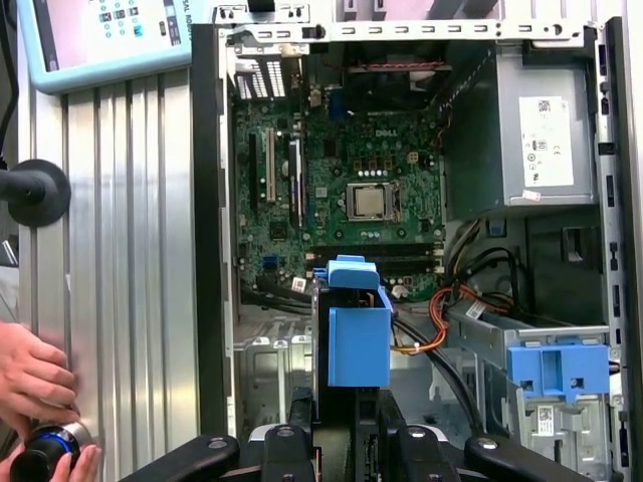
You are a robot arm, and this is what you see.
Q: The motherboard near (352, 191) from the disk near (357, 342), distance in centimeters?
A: 35.8 cm.
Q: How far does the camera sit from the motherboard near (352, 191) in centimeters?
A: 47.0 cm.
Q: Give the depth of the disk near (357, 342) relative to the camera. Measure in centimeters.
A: 12.6 cm.
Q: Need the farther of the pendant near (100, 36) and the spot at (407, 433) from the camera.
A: The pendant near (100, 36).
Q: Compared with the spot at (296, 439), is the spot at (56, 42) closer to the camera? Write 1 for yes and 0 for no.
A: 0
